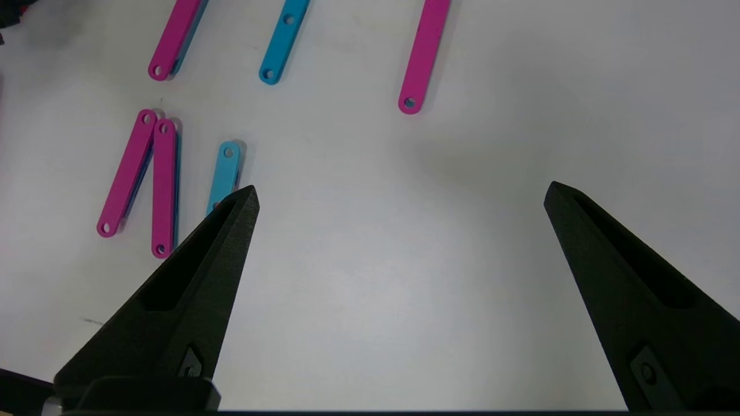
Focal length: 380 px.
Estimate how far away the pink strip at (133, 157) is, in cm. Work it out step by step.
Physical size ≈ 12.9 cm
Edges: (104, 237), (152, 110)
Size in the image = √((152 - 104)² + (237 - 110)²) = 136 px
Depth = focal length · physical size / size in the image = 380 · 12.9 / 136 = 36.0 cm
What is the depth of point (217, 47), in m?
0.346
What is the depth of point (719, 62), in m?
0.281
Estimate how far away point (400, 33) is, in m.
0.318
